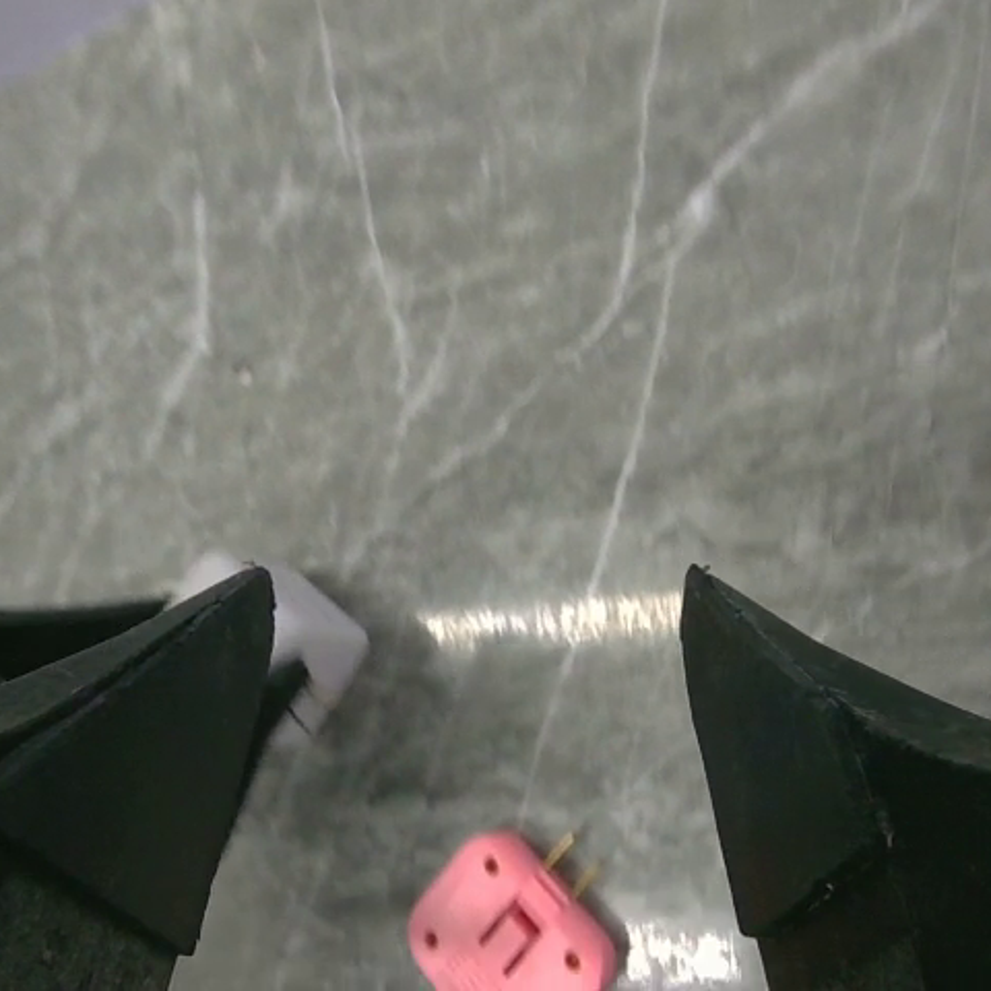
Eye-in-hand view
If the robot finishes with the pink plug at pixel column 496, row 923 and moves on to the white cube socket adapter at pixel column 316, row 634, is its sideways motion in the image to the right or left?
left
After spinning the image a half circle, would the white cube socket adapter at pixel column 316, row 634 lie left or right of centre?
right
